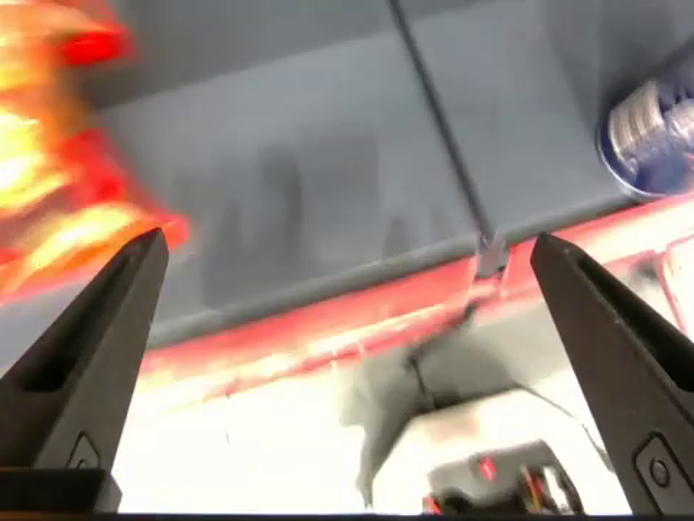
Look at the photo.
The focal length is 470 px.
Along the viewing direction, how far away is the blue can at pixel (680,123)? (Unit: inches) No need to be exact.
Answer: Approx. 9 inches.
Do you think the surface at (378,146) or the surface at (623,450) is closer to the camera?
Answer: The surface at (623,450).
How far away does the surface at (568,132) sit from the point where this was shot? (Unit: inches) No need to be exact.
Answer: Approx. 11 inches.
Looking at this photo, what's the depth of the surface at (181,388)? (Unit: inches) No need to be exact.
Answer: Approx. 11 inches.
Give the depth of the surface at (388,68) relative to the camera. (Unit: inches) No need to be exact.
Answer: Approx. 12 inches.
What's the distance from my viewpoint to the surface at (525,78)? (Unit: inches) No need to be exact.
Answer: Approx. 12 inches.
